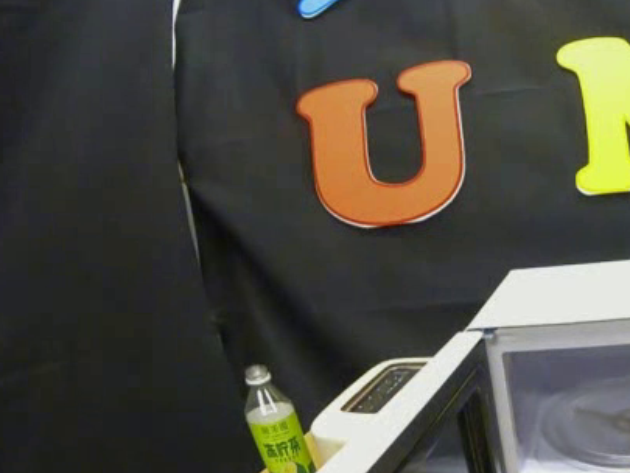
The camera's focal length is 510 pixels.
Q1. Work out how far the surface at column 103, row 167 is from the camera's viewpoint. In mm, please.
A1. 797 millimeters

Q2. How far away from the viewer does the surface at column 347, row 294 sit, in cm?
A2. 82.1 centimeters

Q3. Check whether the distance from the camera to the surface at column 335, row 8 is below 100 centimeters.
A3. yes

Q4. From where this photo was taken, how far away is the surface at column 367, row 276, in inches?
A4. 31.8 inches

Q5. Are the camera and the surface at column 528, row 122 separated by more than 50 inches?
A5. no

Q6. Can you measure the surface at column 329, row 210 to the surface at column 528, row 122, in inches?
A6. 14.1 inches

